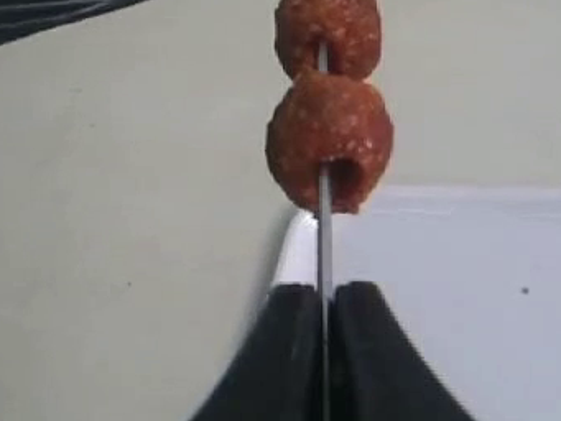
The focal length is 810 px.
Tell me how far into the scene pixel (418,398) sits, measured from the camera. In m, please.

approx. 0.087 meters

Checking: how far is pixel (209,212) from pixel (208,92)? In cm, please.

approx. 10.1 centimeters

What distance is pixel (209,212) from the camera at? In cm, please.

approx. 47.9 centimeters

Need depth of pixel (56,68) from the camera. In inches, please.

approx. 24.3 inches

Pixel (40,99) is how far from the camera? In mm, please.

approx. 600 millimeters

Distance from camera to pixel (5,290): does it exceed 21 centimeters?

yes

